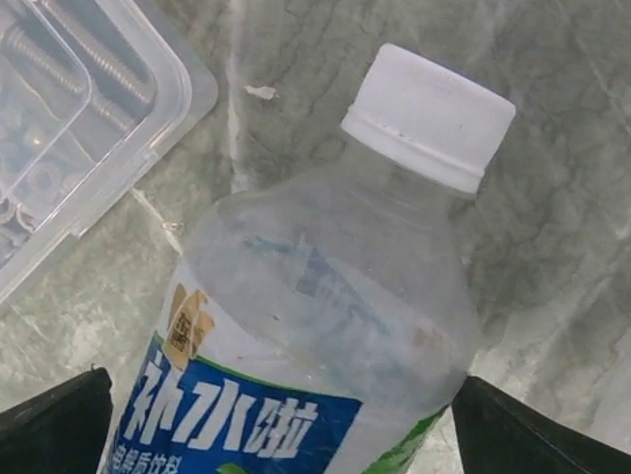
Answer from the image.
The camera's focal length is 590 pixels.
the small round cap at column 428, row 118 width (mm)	20
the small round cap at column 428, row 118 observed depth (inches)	4.5
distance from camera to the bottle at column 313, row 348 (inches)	4.5
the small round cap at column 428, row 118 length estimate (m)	0.030
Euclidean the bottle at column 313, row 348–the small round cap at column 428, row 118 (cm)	5.0
